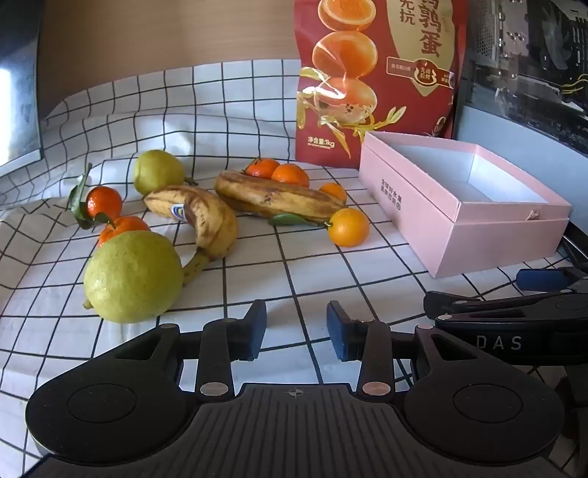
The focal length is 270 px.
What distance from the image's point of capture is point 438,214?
0.182 meters

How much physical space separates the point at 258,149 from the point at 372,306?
29.3 cm

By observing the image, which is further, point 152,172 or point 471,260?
point 152,172

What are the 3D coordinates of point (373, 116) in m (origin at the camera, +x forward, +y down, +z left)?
(0.330, -0.169, -0.107)

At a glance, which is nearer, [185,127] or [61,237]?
[61,237]

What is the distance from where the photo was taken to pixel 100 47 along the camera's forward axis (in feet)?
0.906

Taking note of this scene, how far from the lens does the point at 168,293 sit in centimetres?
14.8

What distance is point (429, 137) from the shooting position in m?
0.321

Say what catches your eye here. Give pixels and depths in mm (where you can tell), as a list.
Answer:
- dark screen (18,92)
- checked cloth (294,265): 211 mm
- big green fruit (134,276): 130 mm

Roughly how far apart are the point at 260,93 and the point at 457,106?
0.333 m

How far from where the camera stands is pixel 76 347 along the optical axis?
13.3cm

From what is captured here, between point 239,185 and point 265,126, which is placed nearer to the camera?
point 239,185

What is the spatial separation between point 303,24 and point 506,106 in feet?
1.160

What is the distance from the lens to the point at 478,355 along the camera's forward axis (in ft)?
0.211

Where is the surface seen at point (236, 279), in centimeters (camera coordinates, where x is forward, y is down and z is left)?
(19.7, 2.8, 4.2)

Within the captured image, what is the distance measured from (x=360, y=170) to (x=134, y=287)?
301 mm

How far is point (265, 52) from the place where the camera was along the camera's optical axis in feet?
1.160

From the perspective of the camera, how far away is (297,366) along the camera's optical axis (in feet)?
0.460
